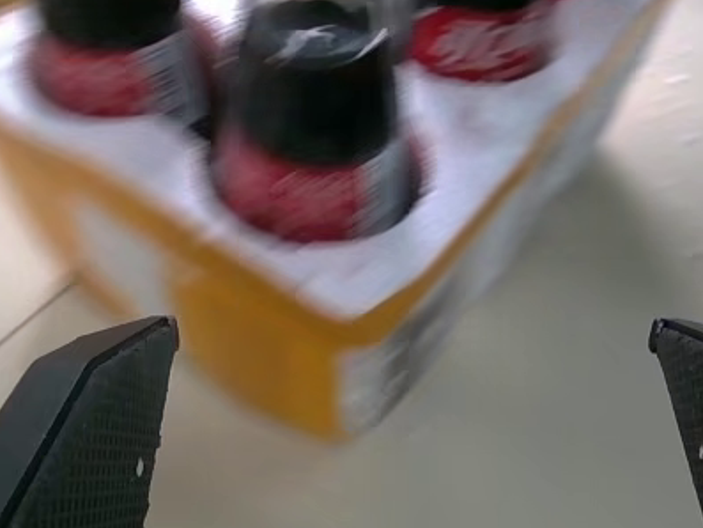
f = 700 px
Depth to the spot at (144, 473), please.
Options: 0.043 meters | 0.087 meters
0.087 meters
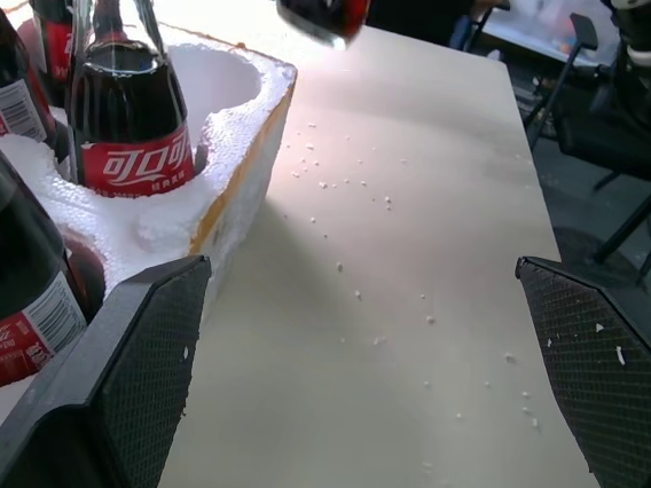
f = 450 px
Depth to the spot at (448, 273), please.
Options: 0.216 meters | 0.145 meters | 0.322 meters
0.322 meters
